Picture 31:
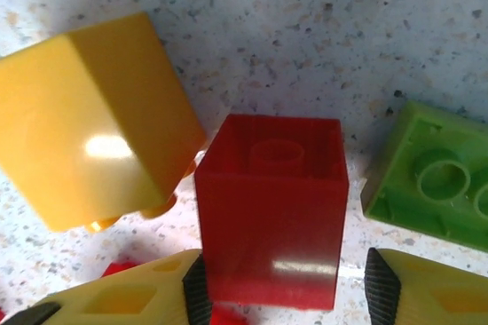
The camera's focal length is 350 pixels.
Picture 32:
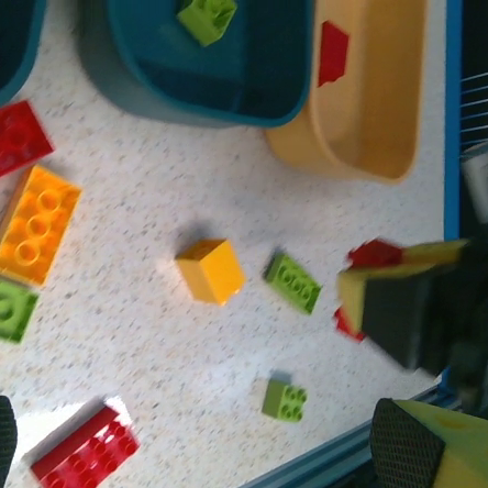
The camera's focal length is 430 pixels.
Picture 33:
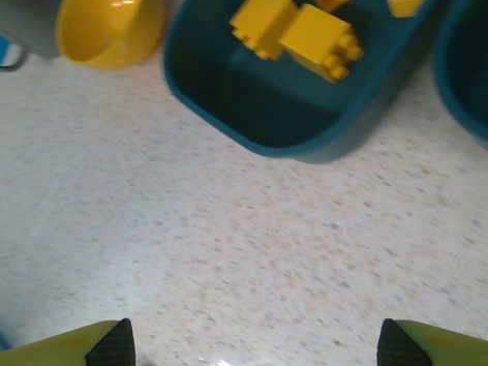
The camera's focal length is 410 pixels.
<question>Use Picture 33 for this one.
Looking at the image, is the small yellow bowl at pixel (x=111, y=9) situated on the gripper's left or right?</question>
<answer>left</answer>
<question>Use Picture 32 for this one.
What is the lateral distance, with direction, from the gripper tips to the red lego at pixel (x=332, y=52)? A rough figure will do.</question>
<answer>right 120 mm</answer>
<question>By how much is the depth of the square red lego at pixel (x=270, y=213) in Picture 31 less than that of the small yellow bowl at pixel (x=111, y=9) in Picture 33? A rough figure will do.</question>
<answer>331 mm</answer>
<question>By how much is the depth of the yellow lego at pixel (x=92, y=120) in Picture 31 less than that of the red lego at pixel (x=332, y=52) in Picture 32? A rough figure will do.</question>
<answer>307 mm</answer>
